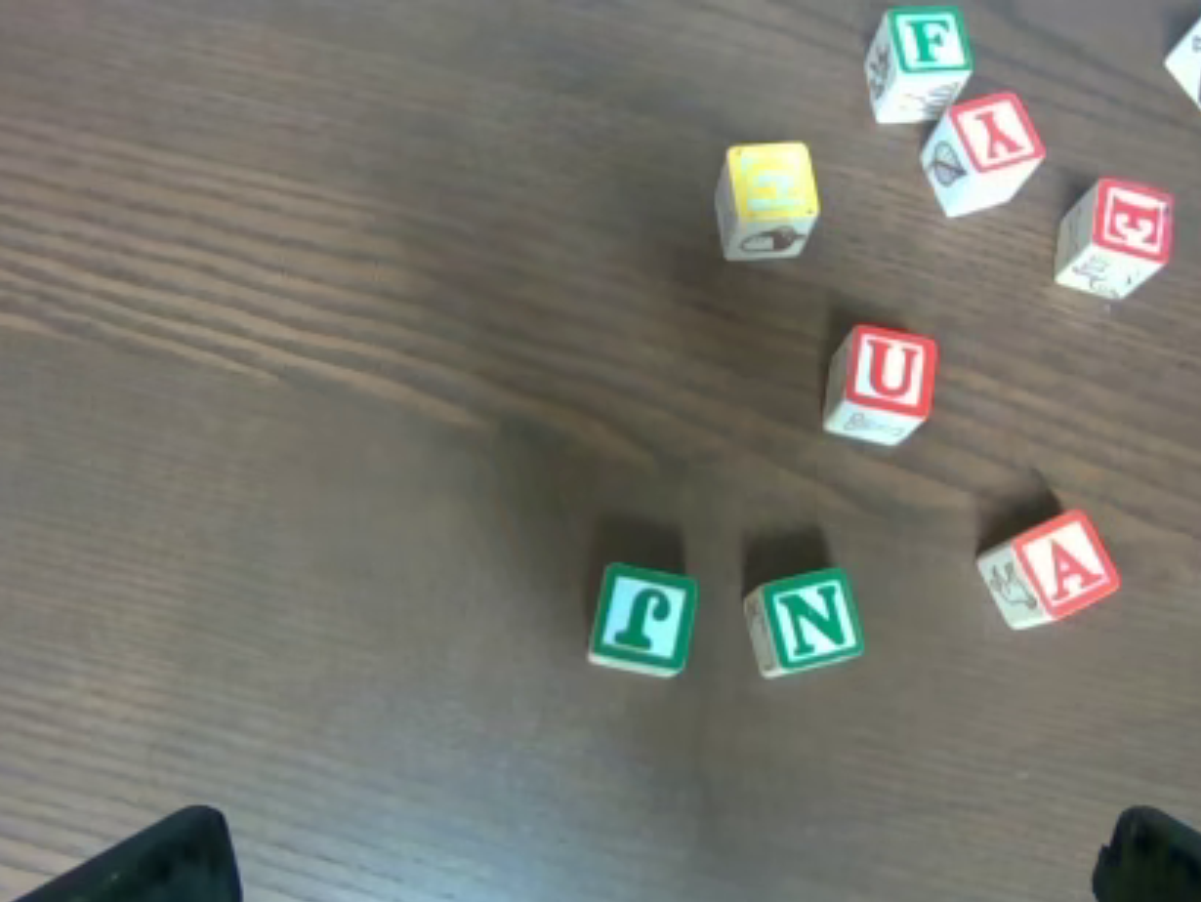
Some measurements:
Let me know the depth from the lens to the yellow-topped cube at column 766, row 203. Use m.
It's about 0.34 m away.
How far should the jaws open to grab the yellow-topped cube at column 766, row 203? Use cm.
Best guess: 4 cm.
